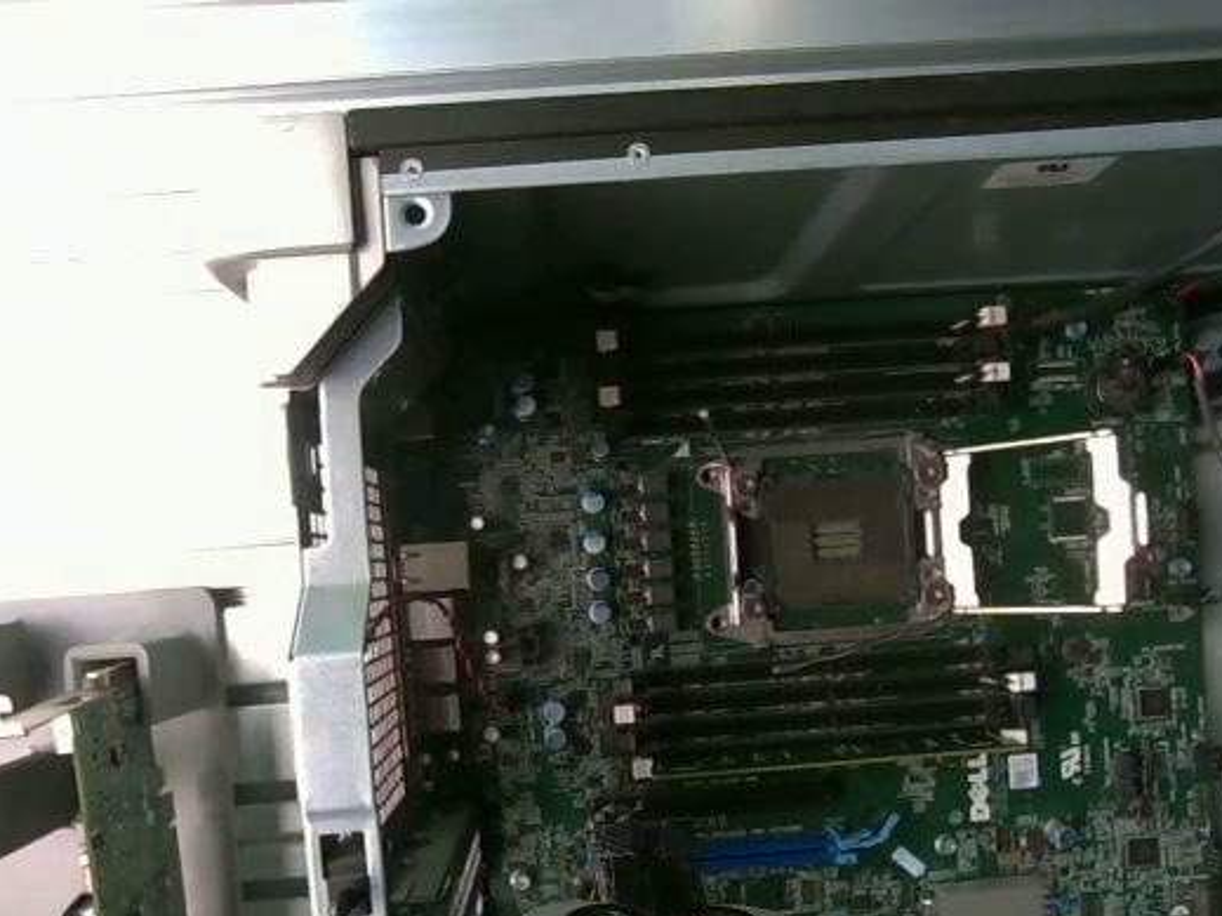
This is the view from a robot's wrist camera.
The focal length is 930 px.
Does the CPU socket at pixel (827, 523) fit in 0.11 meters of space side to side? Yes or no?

Yes

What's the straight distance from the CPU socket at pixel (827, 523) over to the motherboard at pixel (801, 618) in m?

0.037

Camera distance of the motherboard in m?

0.352

